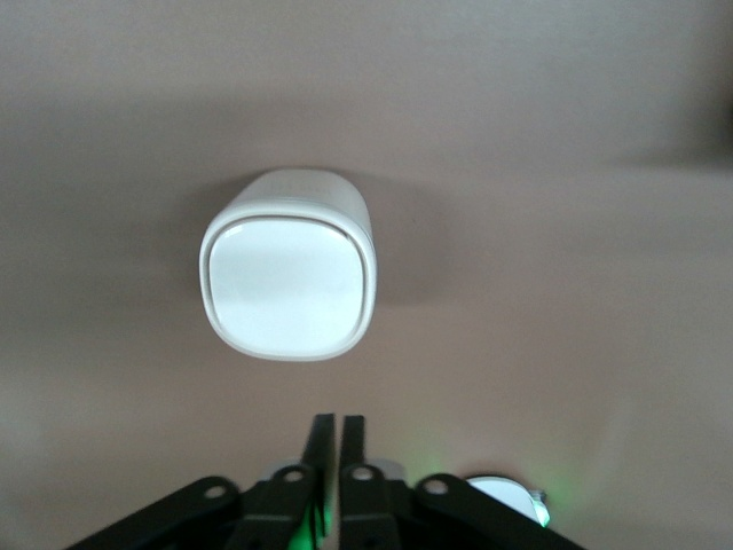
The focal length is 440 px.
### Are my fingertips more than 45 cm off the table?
no

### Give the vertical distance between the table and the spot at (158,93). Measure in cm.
0.0 cm

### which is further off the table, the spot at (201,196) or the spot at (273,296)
the spot at (273,296)

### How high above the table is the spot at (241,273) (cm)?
14.0 cm

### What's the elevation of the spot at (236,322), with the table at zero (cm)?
14.1 cm

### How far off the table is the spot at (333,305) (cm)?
14.0 cm

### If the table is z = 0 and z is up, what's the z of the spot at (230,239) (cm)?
13.7 cm

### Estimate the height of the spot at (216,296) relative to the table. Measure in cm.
14.1 cm

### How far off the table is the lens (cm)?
42.5 cm

